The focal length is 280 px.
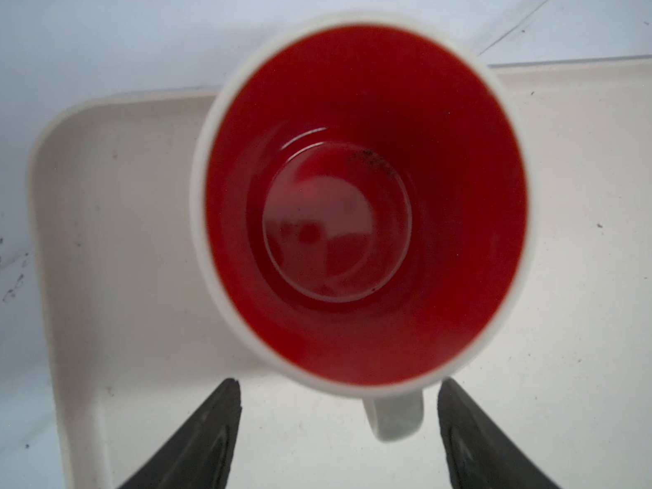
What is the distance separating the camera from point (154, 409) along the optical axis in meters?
0.14

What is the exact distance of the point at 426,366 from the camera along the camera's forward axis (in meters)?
0.07

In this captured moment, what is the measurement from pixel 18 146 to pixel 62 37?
0.05 metres

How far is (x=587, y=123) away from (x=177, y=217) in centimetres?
23.2

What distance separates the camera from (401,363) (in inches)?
3.02

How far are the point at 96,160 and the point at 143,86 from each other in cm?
4.0

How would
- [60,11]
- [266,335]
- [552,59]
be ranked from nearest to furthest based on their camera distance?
1. [266,335]
2. [60,11]
3. [552,59]

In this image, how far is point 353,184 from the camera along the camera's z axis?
138mm

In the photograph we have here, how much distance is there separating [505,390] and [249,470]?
0.14 meters

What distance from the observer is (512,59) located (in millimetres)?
154

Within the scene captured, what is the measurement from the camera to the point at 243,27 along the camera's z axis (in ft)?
0.47

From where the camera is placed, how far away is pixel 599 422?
0.523 feet

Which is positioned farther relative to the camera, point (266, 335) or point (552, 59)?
point (552, 59)

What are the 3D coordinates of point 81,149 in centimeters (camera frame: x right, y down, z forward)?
(-11.3, -4.1, 13.4)

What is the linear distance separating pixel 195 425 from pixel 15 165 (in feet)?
0.49

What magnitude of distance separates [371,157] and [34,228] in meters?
0.16

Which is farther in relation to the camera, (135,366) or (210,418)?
(135,366)

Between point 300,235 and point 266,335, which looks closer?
point 266,335

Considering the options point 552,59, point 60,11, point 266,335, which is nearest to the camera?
point 266,335

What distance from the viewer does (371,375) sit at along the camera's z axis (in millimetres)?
72

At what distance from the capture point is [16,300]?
0.14 meters

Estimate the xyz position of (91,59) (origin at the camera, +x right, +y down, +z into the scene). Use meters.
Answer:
(-0.113, -0.083, 0.137)

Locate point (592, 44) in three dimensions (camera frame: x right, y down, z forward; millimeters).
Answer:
(161, -113, 158)
